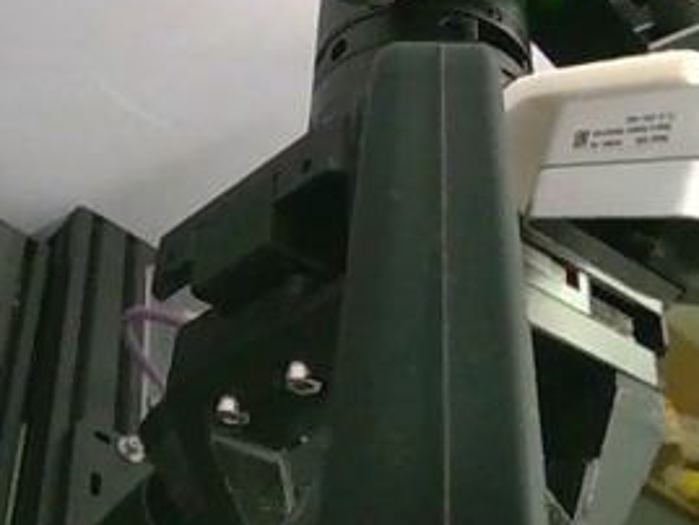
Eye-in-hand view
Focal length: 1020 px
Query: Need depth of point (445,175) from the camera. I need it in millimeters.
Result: 86
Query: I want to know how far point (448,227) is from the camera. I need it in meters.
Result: 0.082
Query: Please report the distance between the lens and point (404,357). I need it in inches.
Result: 2.9
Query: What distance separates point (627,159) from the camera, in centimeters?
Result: 16.5
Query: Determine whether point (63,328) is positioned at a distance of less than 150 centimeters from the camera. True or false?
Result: true
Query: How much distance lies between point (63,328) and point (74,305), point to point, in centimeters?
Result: 2.3
